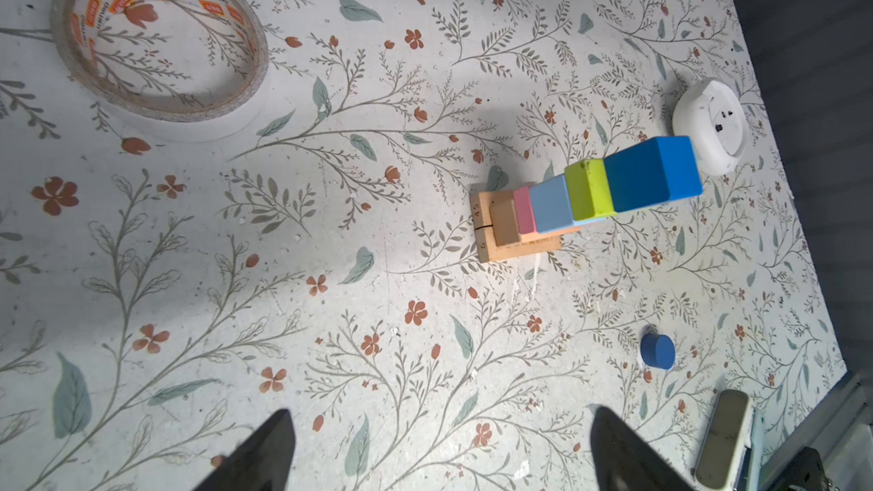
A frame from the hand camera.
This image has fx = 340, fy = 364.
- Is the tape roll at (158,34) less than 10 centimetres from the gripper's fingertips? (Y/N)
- N
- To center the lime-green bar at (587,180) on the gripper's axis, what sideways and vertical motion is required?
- 8.0 centimetres right / 3.0 centimetres up
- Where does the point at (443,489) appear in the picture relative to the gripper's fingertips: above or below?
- below
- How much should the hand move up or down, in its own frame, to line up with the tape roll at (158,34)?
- 9.7 centimetres up
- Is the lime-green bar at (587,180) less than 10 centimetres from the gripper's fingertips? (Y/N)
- N
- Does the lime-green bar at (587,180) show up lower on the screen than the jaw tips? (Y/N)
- N
